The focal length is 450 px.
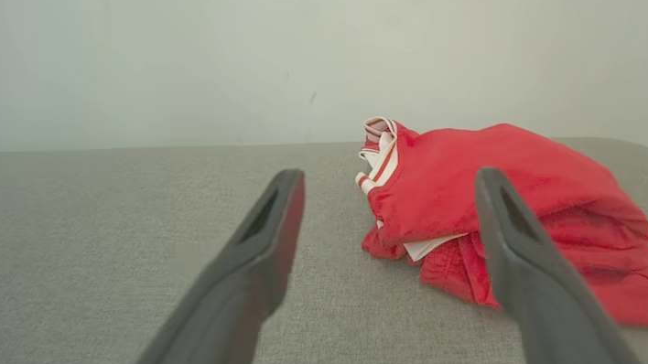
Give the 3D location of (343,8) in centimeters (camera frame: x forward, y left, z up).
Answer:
(57.2, -2.4, 22.6)

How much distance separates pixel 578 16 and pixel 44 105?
765 millimetres

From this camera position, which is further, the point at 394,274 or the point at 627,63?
the point at 627,63

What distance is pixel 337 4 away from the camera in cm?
57.0

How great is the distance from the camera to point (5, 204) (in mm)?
450

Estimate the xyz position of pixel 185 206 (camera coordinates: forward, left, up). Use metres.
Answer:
(0.413, 0.117, -0.019)

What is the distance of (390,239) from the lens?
0.908 feet

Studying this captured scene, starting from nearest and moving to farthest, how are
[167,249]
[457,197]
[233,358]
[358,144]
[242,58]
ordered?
1. [233,358]
2. [457,197]
3. [167,249]
4. [358,144]
5. [242,58]

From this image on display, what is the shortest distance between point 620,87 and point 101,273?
64.3 cm

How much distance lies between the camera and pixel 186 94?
669mm

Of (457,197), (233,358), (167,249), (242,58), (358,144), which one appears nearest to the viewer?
(233,358)

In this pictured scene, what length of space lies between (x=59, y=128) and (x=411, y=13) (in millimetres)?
545

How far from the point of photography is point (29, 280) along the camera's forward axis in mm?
355

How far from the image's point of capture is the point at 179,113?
2.252 feet

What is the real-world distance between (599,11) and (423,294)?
0.476m

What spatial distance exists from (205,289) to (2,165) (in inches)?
21.88

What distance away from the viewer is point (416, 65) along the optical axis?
0.597 metres

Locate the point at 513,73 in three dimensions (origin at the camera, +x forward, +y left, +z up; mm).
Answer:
(583, -262, 150)

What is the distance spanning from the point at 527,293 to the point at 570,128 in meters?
0.643

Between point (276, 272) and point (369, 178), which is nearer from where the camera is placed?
point (276, 272)

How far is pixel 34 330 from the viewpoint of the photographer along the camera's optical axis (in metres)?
0.317

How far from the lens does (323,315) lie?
0.297 metres

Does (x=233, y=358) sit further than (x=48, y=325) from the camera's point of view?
No
